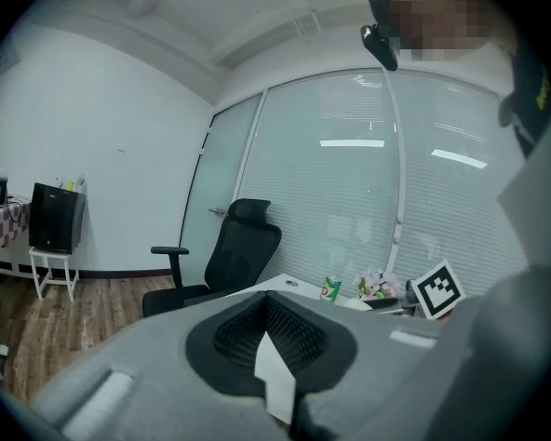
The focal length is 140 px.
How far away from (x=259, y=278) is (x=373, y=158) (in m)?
1.037

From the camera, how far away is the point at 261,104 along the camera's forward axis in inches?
45.52

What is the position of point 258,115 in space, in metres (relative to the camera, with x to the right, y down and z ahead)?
(-0.151, -0.992, 1.149)

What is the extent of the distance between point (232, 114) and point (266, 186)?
3.863 ft

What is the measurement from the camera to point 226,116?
1.466 meters

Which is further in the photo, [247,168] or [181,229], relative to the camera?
[181,229]

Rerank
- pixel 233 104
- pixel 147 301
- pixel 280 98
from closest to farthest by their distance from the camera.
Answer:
pixel 147 301
pixel 280 98
pixel 233 104

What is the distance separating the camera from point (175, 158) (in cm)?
140.4

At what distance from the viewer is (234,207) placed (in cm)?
94.2

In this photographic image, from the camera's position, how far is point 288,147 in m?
0.952

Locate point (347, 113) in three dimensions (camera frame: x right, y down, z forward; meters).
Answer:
(0.489, -0.712, 0.762)

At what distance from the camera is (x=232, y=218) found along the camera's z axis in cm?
96.7

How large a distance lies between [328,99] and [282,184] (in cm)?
76.3

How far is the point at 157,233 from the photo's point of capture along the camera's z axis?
1.382 meters

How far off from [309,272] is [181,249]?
2.698 ft

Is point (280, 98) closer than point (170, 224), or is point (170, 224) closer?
point (280, 98)

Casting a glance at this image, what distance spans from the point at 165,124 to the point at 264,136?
4.159ft

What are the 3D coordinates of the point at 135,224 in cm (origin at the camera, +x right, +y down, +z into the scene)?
(-155.1, 3.7, 114.8)

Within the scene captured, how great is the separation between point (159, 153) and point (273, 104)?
1.345 m

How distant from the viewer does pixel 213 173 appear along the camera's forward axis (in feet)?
4.543

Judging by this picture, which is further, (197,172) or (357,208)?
(197,172)

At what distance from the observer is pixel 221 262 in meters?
0.873

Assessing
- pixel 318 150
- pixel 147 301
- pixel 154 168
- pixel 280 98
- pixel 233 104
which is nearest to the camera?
pixel 147 301
